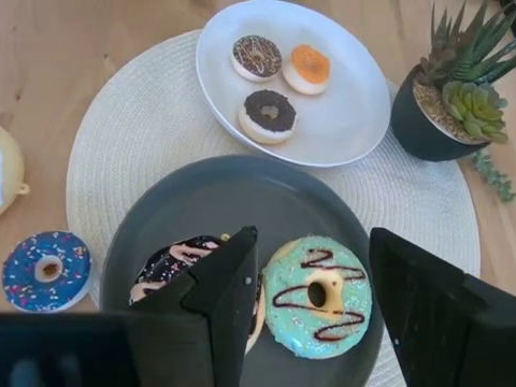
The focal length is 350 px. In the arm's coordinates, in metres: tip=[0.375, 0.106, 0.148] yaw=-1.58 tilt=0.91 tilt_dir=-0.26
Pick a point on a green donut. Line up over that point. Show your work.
Green donut: at (316, 296)
Where the gripper would land: (228, 324)
Offset right in the image ≈ 0.060 m
Offset up in the image ≈ 0.021 m
Image right, in the arm's axes = (cos(yaw), sin(yaw)) = (cos(-1.58), sin(-1.58)) = (-0.009, -1.000)
Image up, in the arm's axes = (-sin(yaw), cos(yaw)) = (1.000, -0.009)
Move = offset right * image right + offset up * image up = 0.060 * (-0.009, -1.000) + 0.021 * (1.000, -0.009) = (0.020, -0.060) m
Target = tip + move = (0.375, 0.106) + (0.020, -0.060) = (0.395, 0.046) m
Distance to move = sqrt(0.020^2 + (-0.060)^2) = 0.063 m
Lined up before moving (within 0.02 m)? 0.063 >= 0.02, so no
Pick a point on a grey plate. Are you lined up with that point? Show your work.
Grey plate: at (208, 204)
Where the gripper would land: (228, 324)
Offset right in the image ≈ -0.024 m
Offset up in the image ≈ 0.083 m
Image right, in the arm's axes = (cos(yaw), sin(yaw)) = (cos(-1.58), sin(-1.58)) = (-0.009, -1.000)
Image up, in the arm's axes = (-sin(yaw), cos(yaw)) = (1.000, -0.009)
Move = offset right * image right + offset up * image up = -0.024 * (-0.009, -1.000) + 0.083 * (1.000, -0.009) = (0.083, 0.023) m
Target = tip + move = (0.375, 0.106) + (0.083, 0.023) = (0.458, 0.129) m
Distance to move = sqrt(0.083^2 + 0.023^2) = 0.086 m
Lined up (within 0.02 m)? 0.086 >= 0.02, so no
